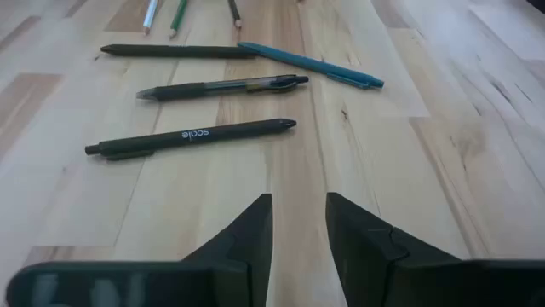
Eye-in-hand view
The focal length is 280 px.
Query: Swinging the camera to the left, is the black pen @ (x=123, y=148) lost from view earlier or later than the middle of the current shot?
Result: later
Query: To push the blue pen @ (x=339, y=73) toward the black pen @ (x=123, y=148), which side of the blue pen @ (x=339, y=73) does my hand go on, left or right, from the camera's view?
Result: right
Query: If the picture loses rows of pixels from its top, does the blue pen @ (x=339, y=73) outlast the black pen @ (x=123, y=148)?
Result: no
